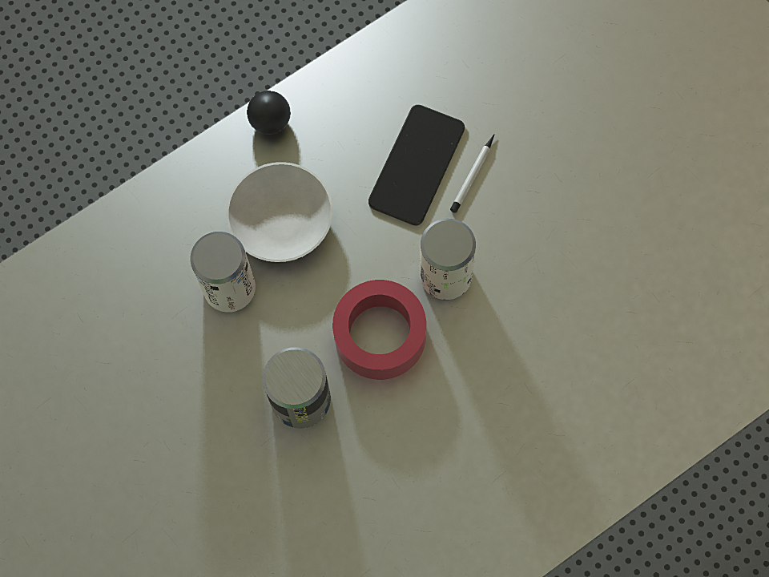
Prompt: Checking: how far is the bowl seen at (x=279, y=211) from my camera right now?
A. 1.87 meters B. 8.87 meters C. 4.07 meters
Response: A

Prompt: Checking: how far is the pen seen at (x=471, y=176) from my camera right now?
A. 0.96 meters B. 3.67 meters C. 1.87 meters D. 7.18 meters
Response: C

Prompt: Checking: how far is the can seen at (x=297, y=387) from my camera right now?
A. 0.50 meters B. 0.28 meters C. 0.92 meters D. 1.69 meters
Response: D

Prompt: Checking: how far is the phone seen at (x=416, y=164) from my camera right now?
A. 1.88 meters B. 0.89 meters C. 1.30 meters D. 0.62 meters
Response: A

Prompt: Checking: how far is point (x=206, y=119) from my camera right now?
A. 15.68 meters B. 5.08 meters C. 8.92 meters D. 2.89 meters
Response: D

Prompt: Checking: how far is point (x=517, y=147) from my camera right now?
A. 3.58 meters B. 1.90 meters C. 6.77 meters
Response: B

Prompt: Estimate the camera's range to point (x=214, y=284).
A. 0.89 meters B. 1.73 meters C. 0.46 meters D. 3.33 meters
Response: B

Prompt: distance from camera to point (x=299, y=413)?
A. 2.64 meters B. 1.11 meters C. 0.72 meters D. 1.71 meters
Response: D

